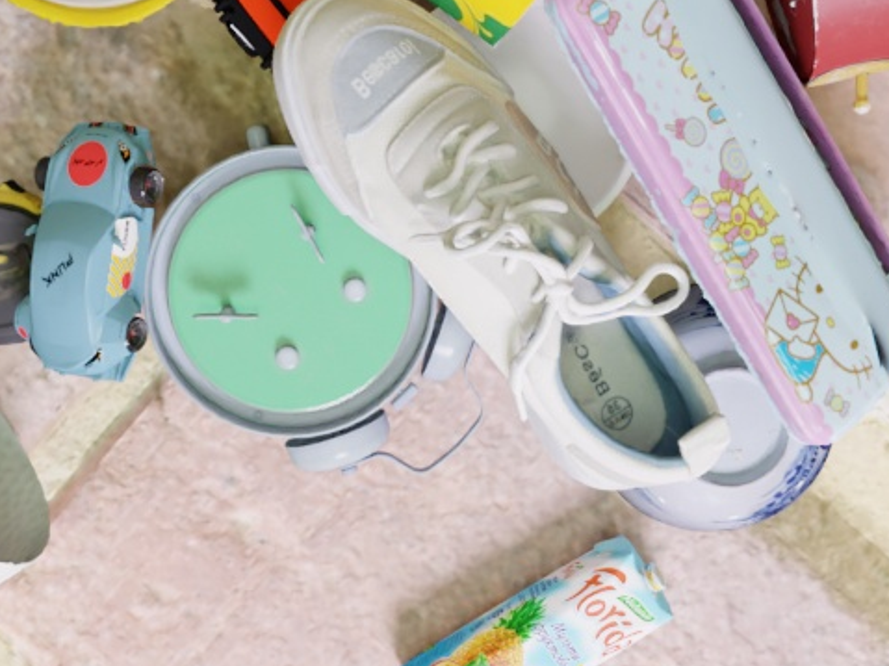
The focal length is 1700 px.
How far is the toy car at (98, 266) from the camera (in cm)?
70.0
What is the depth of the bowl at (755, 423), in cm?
74.6
